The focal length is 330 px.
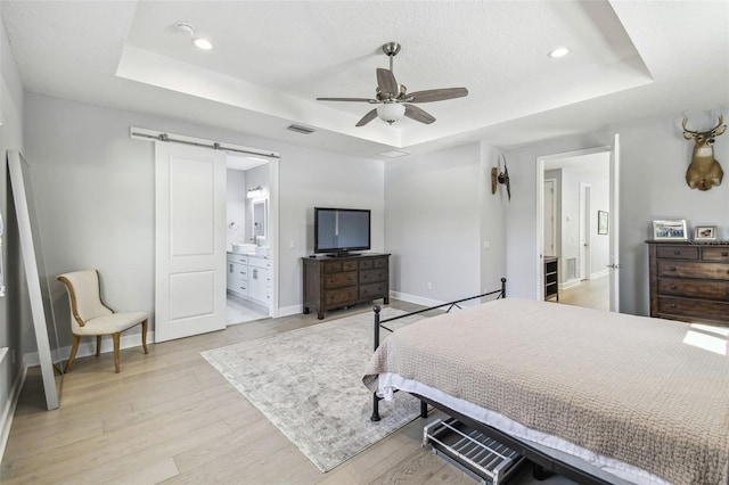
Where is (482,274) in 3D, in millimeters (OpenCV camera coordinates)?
(1731, 477, 4918)

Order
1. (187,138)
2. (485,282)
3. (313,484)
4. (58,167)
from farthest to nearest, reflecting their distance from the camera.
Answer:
(485,282)
(187,138)
(58,167)
(313,484)

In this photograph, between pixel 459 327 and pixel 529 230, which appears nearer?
pixel 459 327

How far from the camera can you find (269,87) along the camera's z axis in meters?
3.66

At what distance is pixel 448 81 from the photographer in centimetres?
347

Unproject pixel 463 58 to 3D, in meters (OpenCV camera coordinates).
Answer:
(0.89, -1.66, 3.02)

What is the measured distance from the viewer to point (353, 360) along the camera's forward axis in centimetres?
329

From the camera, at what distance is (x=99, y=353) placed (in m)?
3.42

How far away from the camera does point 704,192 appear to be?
353 centimetres

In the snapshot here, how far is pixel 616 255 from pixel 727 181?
4.50 feet

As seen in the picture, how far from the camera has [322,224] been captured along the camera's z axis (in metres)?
5.12

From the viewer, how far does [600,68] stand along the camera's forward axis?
312 cm

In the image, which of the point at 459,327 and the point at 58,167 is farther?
the point at 58,167

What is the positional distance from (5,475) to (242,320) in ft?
9.67

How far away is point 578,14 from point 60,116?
4.59 m

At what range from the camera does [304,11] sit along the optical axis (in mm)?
2355

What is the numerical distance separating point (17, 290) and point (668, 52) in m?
5.48

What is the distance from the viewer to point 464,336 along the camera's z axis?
1973 mm

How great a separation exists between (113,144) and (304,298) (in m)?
3.03

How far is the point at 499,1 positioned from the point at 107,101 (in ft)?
12.0

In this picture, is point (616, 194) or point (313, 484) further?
point (616, 194)

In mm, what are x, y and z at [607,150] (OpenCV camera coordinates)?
(3035, -1144, 4180)

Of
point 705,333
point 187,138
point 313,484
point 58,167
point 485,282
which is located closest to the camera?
point 313,484
